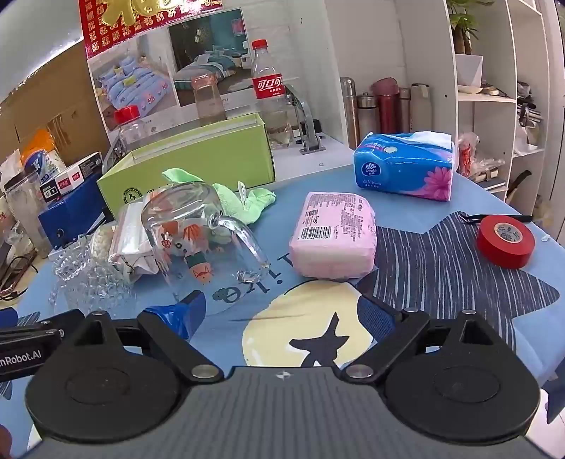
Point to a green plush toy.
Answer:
[226,198]

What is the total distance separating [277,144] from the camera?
1.755 ft

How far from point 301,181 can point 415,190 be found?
0.17 m

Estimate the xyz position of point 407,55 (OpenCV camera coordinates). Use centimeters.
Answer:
(35.5, -50.2, 57.0)

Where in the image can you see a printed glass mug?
[198,240]

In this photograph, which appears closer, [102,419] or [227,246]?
[102,419]

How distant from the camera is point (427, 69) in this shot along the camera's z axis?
0.52 meters

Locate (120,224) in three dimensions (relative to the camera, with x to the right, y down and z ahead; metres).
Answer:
(-0.199, -0.008, 0.279)

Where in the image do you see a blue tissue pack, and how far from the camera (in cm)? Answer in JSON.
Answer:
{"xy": [406, 166], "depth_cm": 28.9}

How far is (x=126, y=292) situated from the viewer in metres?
0.24

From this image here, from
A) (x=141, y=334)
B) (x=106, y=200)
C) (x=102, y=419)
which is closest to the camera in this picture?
(x=102, y=419)

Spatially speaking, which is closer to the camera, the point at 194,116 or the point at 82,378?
the point at 82,378

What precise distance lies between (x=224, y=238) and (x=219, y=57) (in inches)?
20.92

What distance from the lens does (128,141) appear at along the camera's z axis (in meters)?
0.46

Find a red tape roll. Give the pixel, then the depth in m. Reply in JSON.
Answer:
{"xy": [505, 240], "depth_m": 0.188}

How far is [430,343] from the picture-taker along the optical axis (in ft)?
0.26

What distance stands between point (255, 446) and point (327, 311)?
172 millimetres

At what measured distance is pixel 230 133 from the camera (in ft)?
1.10

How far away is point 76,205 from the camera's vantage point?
0.38 m

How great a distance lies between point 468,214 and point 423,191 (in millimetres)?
65

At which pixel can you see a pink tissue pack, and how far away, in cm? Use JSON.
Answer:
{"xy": [334, 237], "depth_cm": 21.2}

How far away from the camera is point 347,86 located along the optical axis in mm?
574
